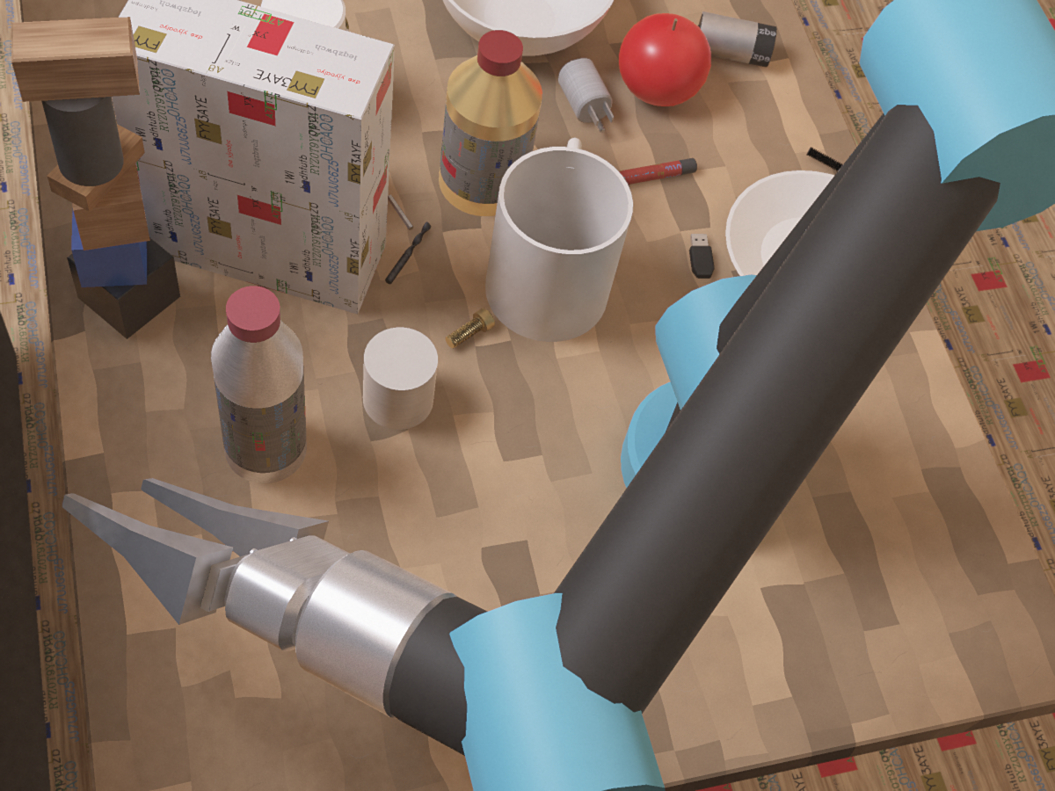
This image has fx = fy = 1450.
I want the one farther from the camera, the USB stick near (701, 257) or the bottle near (259, 388).
Answer:
The USB stick.
Is the cylinder near (85, 139) nearer to the point the photo was taken from than the spot at (671, 169)? Answer yes or no.
Answer:
Yes.
camera to the spot at (352, 545) distance pls
Use centimetres.
Answer:
92.8 centimetres.
Depth of the spot at (814, 43) minus depth of the spot at (128, 352)? Use centimetres.
Answer:
124.2 centimetres.
What depth would a depth sensor at the camera report for the spot at (877, 727)? Use centimetres.
Answer:
90.6 centimetres.
distance camera the spot at (76, 274)
Use centimetres.
Answer:
96.8 centimetres.
What distance is the spot at (422, 388) from the camera at? Use centimetres.
Answer:
93.7 centimetres.
